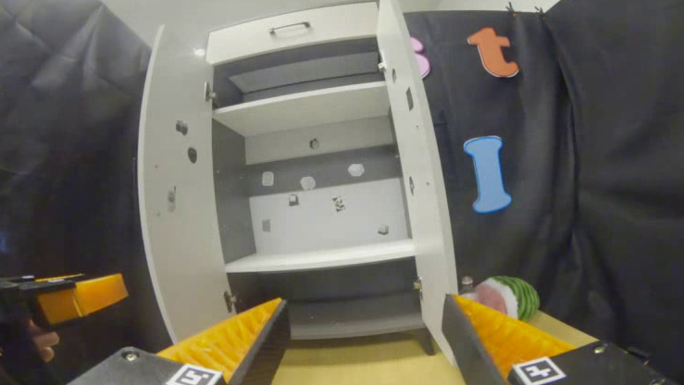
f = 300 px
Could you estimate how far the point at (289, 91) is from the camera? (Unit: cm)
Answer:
About 92.9 cm
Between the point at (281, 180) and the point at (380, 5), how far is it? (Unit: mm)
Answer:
About 688 mm
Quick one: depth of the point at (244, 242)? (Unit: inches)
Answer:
About 35.4 in
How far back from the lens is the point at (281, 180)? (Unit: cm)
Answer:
About 99.2 cm
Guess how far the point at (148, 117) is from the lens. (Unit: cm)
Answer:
About 43.4 cm
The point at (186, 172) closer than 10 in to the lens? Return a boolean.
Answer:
False
